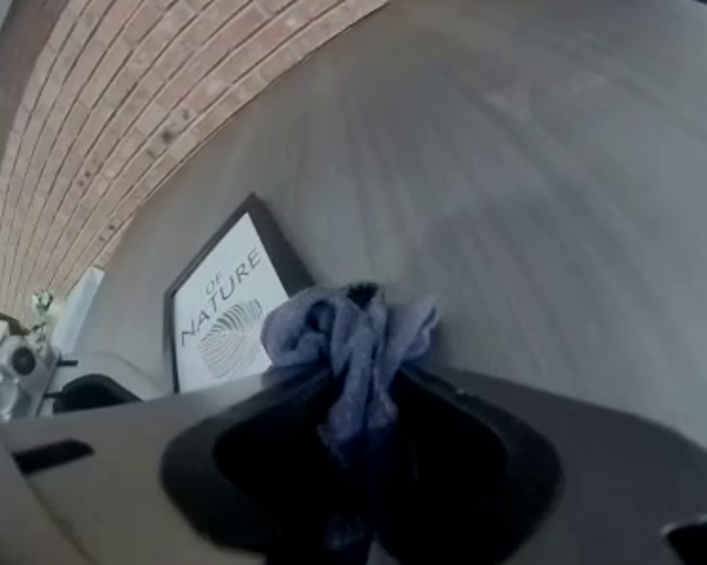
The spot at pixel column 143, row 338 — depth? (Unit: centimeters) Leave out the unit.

31.1

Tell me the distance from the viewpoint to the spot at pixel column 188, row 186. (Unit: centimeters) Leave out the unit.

52.1

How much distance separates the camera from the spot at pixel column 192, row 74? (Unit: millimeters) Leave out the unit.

525

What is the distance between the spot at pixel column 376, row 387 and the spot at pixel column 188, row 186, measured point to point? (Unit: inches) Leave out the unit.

23.2

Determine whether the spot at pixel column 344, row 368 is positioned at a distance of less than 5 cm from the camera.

no

